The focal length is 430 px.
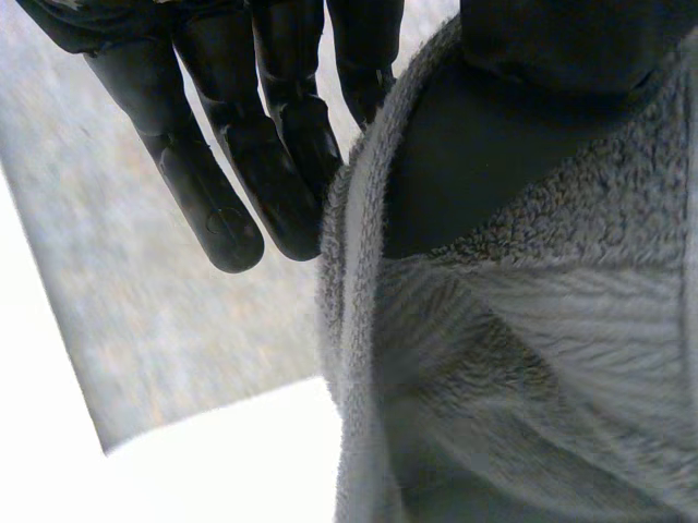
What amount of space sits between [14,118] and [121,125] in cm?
14.8

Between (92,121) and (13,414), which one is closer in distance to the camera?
(13,414)

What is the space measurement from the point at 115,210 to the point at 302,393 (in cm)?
39.6

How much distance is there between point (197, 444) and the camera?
56.9 centimetres

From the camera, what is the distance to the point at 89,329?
0.65 m

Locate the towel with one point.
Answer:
(522,359)

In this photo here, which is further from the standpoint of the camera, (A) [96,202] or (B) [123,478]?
(A) [96,202]

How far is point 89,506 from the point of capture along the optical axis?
487mm

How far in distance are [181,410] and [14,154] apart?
1.492ft

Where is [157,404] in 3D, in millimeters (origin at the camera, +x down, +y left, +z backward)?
(218, 300, -664)

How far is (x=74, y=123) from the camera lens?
2.068 feet

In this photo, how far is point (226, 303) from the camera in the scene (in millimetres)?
671

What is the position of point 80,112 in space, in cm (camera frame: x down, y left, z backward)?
(-22.7, 40.1, -63.1)

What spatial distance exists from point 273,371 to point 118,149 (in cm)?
41.4

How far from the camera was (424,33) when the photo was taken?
2.272 ft

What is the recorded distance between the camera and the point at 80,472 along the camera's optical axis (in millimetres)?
571

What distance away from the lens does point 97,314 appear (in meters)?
0.65
